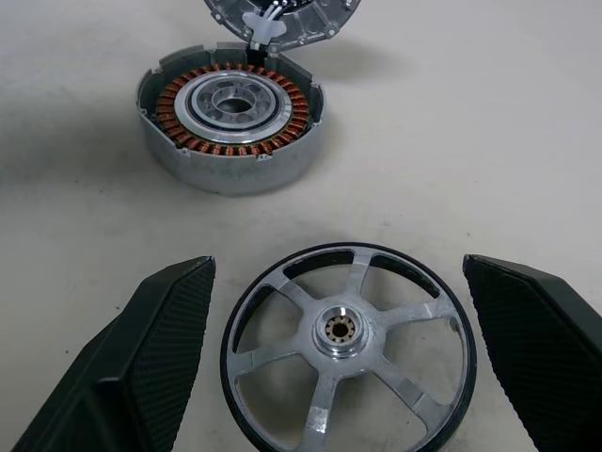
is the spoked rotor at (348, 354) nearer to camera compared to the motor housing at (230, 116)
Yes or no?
Yes

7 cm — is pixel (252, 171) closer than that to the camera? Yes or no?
No

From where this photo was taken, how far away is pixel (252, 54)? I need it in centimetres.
I'd say 20.7 cm.

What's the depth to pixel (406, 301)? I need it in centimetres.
The camera is 14.9 cm from pixel (406, 301).

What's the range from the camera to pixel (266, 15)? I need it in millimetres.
Its depth is about 195 mm.

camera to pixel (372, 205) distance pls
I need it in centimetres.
It's roughly 17.7 cm from the lens.

